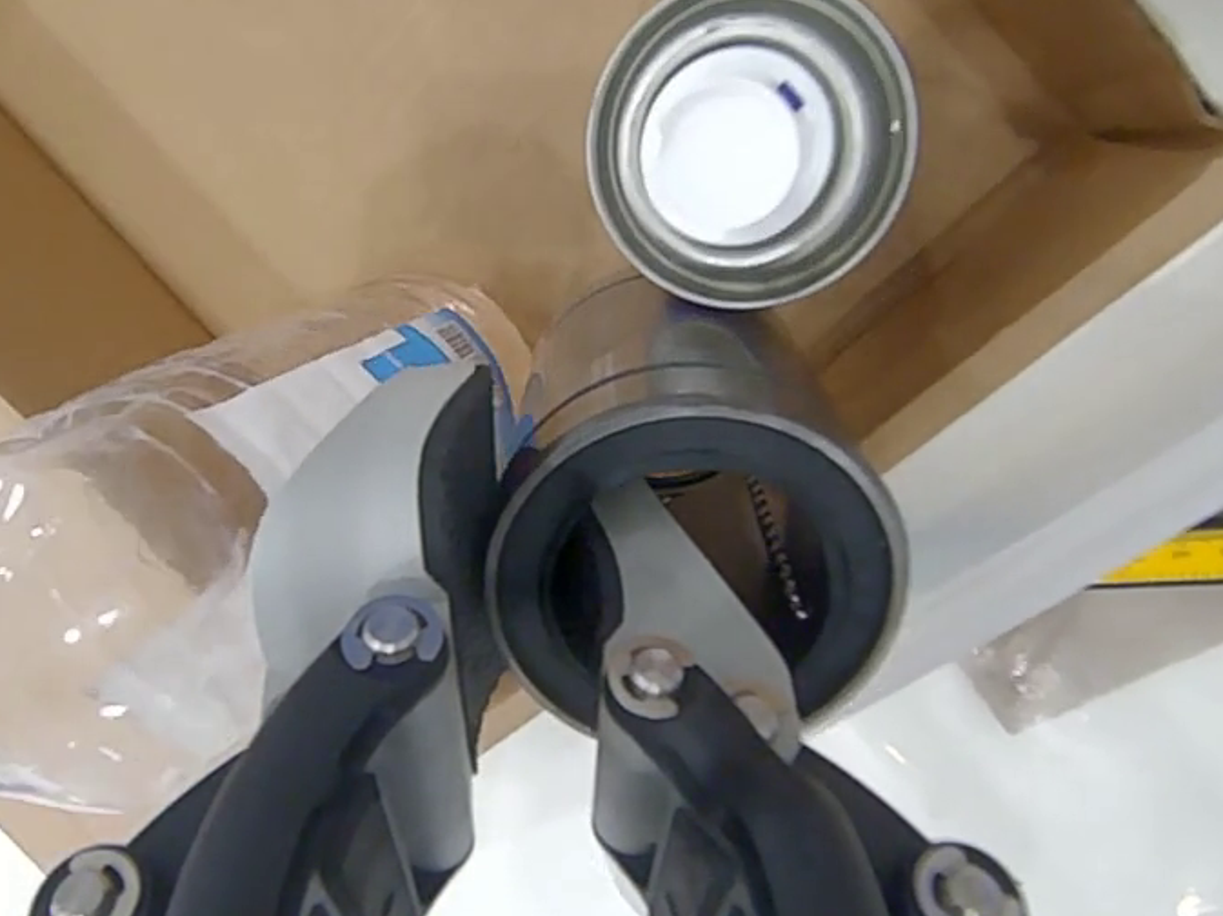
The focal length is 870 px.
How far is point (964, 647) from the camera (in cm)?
12.4
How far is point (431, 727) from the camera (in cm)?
9.1
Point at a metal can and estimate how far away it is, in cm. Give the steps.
Location: (753, 120)
Endpoints: (587, 138), (916, 138)
Size in the image = 916 − 587 = 329 px
True size ≈ 4.1 cm
Distance from the camera = focal length × true size ÷ size in the image = 870 × 4.1 ÷ 329 = 10.8 cm
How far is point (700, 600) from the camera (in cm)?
10.7
